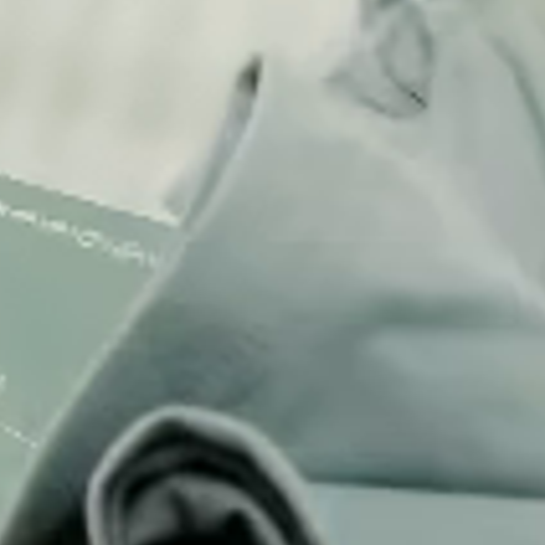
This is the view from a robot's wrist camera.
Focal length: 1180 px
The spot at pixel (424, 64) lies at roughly 19.3 inches from the camera.
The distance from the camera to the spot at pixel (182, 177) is 23.0 inches.
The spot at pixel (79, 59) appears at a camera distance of 26.2 inches.
